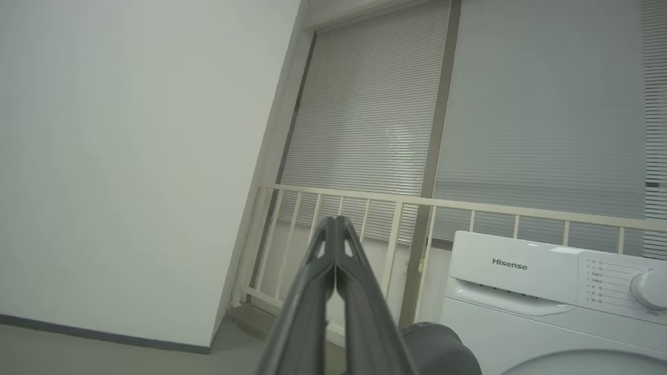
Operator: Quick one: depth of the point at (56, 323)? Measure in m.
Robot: 0.900
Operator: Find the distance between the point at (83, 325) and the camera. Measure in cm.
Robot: 93.9
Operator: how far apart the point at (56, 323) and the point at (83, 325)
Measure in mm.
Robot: 91
